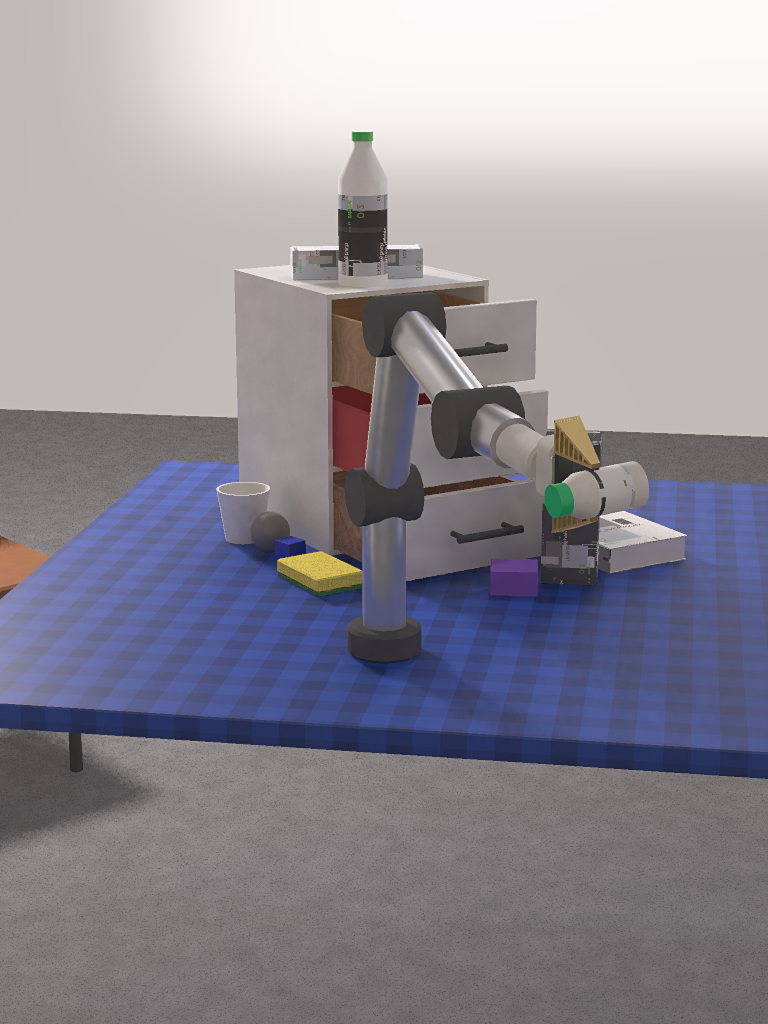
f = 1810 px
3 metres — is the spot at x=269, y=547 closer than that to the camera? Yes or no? yes
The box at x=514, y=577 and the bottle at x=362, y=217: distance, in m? ~0.55 metres
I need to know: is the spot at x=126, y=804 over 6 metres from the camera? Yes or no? no
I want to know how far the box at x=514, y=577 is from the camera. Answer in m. ~2.37 metres
